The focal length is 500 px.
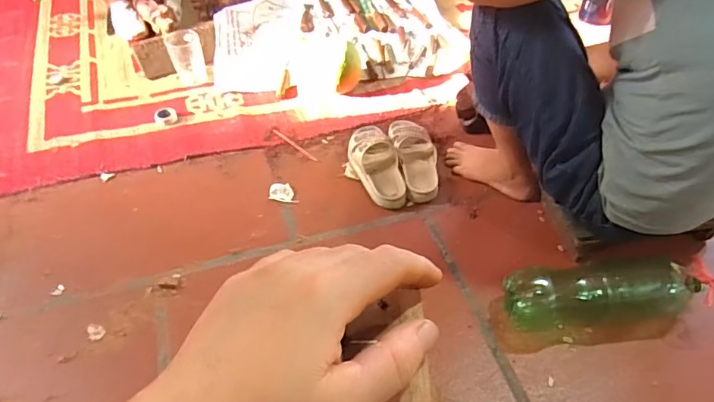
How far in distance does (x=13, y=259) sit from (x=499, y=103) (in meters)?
0.915

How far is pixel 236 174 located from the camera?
1.099 m

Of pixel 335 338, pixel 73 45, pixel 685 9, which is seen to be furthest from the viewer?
pixel 73 45

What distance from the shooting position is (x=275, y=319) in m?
0.195

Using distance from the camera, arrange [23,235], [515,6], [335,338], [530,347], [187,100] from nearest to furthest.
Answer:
[335,338], [515,6], [530,347], [23,235], [187,100]

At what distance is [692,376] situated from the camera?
2.452 feet

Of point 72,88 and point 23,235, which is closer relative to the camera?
point 23,235

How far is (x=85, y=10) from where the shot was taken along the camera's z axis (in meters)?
1.599

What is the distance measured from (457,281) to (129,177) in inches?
28.30

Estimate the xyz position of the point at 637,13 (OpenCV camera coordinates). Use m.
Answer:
(0.367, -0.244, 0.641)

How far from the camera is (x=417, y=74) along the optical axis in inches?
51.91

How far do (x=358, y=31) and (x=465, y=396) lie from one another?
1.076 m

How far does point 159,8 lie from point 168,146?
0.472m

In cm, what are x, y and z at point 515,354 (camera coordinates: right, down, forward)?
(26.0, 25.1, 78.7)

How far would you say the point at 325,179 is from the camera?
1065 mm

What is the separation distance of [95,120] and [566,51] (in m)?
1.049

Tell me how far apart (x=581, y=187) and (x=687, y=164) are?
14.7cm

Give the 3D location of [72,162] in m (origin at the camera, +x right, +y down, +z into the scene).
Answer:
(-0.612, -0.080, 1.111)

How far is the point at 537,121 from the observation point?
762mm

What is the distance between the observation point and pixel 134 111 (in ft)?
4.063

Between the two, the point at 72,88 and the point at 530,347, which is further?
the point at 72,88

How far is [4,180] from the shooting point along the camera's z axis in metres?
1.096
